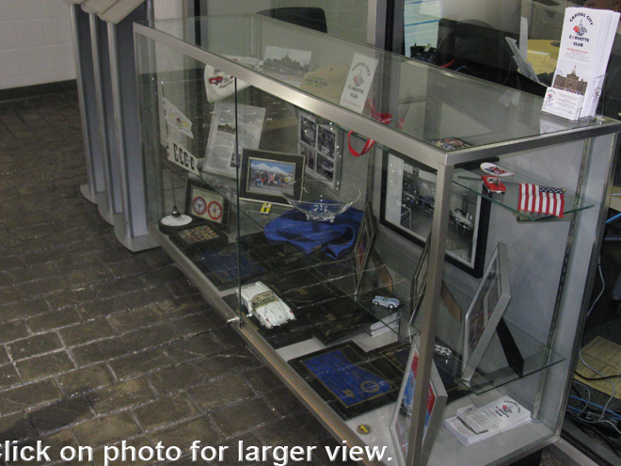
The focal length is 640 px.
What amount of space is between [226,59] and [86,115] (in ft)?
6.40

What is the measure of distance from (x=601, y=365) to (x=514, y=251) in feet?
2.31

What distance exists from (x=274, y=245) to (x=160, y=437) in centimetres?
84

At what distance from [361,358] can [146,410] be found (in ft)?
2.84

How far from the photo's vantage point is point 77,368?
2730mm

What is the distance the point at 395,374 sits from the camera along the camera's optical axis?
2151mm

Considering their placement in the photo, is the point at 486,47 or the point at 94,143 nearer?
the point at 486,47

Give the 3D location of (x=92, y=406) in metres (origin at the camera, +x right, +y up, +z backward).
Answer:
(-0.85, -0.67, -2.51)

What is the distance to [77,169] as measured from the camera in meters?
4.72

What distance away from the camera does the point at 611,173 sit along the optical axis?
176 centimetres

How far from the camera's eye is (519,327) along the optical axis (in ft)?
6.89

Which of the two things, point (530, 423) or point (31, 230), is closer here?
point (530, 423)

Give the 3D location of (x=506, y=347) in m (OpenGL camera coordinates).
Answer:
(0.60, -0.35, -1.96)

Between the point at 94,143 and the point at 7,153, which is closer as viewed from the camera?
the point at 94,143

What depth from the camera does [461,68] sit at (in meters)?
2.51

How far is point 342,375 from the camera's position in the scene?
7.48 ft

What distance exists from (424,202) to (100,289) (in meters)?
1.99

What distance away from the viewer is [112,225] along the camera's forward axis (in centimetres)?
396

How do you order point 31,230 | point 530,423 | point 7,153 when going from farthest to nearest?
point 7,153, point 31,230, point 530,423

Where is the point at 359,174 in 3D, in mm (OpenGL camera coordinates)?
(183, 216, -2382)

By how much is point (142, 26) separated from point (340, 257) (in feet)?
4.99

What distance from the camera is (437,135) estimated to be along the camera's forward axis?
62.2 inches

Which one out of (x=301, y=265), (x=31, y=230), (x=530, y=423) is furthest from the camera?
(x=31, y=230)
